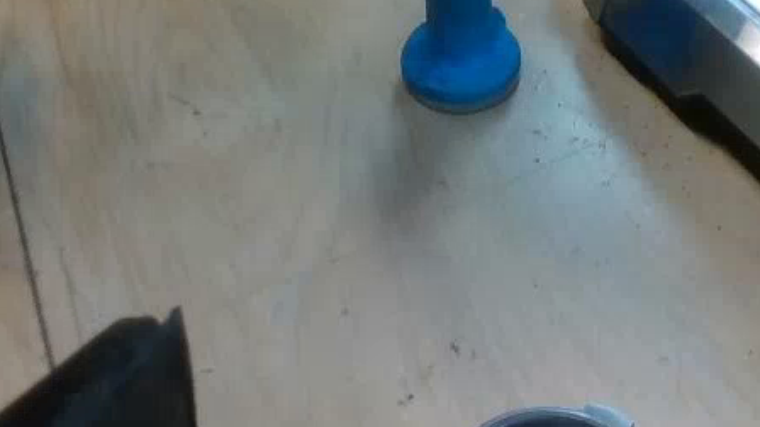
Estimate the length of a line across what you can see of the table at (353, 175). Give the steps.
True size ≈ 24.9 cm
Edge pixels: (31, 249), (661, 106)
Size in pixels = √((661 - 31)² + (249 - 106)²) = 646 px
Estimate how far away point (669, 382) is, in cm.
33.6
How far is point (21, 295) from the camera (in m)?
0.367
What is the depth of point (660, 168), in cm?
40.1
